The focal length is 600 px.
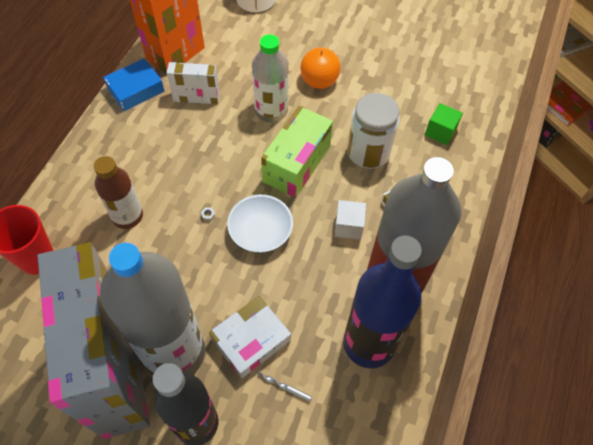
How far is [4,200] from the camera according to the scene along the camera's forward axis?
6.404 feet

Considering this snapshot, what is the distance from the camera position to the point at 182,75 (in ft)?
3.349

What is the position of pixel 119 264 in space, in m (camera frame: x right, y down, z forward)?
(-0.171, 0.041, 0.583)

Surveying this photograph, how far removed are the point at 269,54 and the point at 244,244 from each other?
0.978ft

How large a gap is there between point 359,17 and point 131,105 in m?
0.480

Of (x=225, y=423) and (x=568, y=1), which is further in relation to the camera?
(x=568, y=1)

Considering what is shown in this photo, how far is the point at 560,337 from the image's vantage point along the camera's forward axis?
176.2cm

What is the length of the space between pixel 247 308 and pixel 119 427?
0.230 meters

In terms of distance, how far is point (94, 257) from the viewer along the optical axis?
27.50 inches

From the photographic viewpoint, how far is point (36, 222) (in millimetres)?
882

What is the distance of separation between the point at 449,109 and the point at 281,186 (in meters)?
0.318

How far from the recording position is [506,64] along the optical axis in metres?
1.140

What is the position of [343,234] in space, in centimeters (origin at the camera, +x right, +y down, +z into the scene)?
(7.3, 1.8, 94.4)

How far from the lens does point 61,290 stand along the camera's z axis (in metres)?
0.670

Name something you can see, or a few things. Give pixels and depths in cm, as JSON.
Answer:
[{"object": "bowl", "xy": [259, 223], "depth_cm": 95.9}, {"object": "bottle", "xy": [270, 81], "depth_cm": 97.1}, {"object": "box", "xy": [133, 84], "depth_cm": 106.0}]

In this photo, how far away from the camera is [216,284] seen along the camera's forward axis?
2.990 feet

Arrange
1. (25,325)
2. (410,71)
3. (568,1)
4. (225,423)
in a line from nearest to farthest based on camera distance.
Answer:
(225,423) < (25,325) < (568,1) < (410,71)
